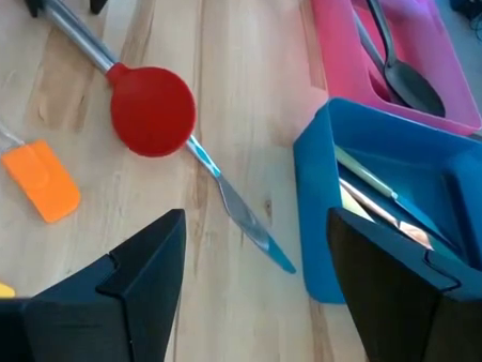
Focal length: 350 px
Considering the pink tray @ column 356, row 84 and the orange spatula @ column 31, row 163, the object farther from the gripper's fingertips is the pink tray.
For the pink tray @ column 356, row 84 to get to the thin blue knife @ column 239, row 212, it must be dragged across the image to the left.
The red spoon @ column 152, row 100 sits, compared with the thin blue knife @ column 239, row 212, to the left in the photo.
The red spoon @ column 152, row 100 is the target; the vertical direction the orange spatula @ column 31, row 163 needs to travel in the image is up.
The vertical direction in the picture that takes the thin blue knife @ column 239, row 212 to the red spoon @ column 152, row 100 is up.
